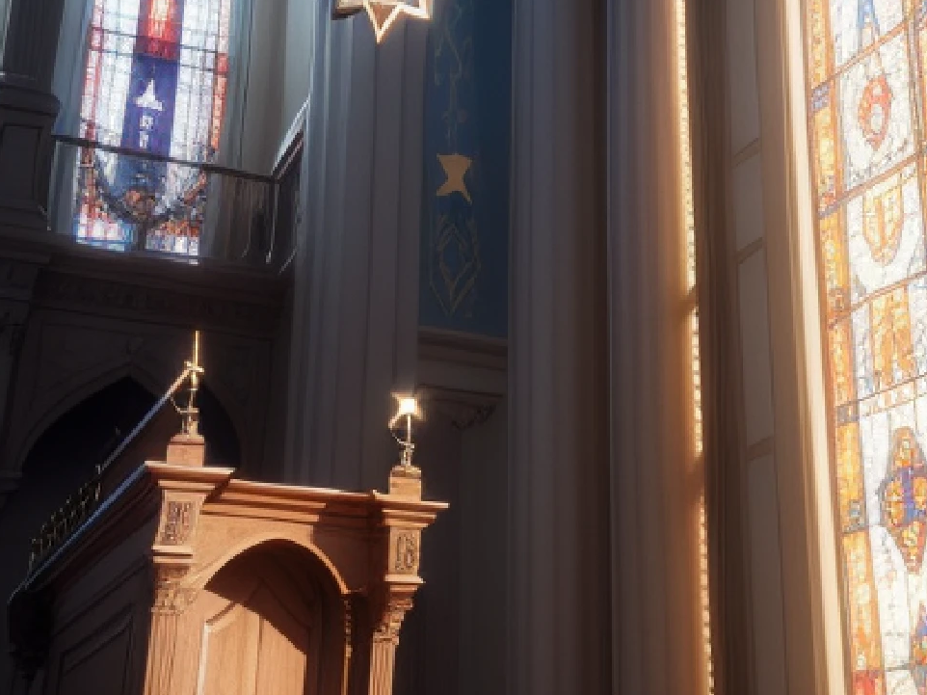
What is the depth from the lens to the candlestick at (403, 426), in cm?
553.1
